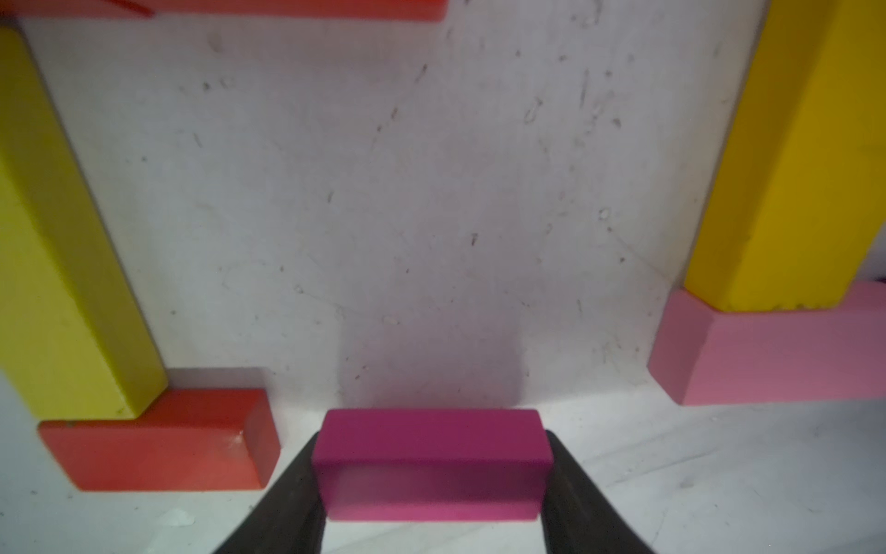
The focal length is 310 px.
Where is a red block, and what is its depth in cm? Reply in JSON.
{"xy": [158, 439], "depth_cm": 9.2}
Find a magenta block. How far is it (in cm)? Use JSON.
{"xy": [429, 463], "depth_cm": 7.8}
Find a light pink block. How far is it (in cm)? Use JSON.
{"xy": [776, 350], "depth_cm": 8.2}
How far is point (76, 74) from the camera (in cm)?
6.8
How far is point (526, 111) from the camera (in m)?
0.07
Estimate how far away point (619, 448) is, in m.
0.12
